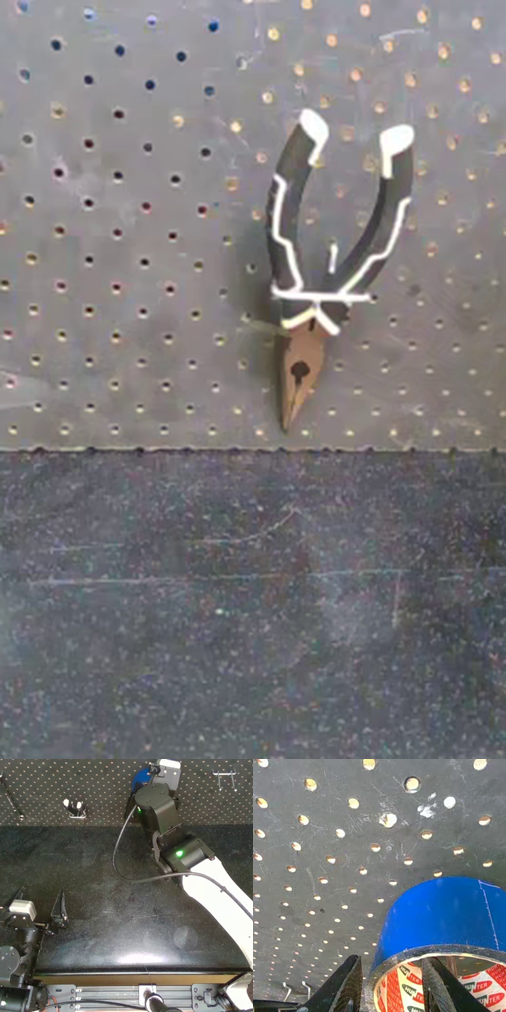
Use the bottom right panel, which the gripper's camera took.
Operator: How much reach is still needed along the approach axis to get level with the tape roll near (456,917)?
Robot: 1 centimeter
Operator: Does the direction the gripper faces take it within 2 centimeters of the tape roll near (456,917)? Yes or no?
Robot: no
